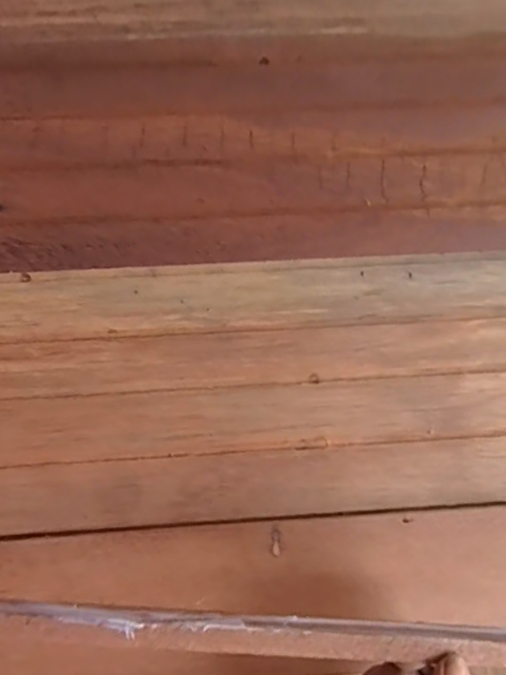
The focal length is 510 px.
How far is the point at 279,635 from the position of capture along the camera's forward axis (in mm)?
285

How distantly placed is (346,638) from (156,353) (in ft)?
0.77

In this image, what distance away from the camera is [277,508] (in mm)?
384

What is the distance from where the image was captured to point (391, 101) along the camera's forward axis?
44.2 cm

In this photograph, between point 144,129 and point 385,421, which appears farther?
point 144,129

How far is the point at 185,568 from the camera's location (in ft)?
1.21

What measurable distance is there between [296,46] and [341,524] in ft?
1.36

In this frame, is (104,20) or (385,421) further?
(104,20)

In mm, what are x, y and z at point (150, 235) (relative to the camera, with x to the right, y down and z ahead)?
(-86, -85, 423)

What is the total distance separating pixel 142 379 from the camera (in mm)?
402

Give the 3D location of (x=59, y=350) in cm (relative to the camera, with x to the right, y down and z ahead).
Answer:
(-15.2, 1.0, 40.4)

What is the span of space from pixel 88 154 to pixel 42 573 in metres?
0.33

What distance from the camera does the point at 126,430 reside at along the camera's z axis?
1.292 feet

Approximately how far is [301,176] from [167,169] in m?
0.11

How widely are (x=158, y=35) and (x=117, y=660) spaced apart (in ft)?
1.65

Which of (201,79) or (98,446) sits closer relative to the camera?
(98,446)

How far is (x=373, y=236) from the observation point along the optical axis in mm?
422

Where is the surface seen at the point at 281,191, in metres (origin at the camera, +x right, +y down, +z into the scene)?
(0.024, -0.125, 0.430)

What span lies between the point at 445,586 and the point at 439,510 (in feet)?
0.17

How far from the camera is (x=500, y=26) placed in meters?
0.46

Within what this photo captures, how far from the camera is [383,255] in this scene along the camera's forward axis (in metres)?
0.42
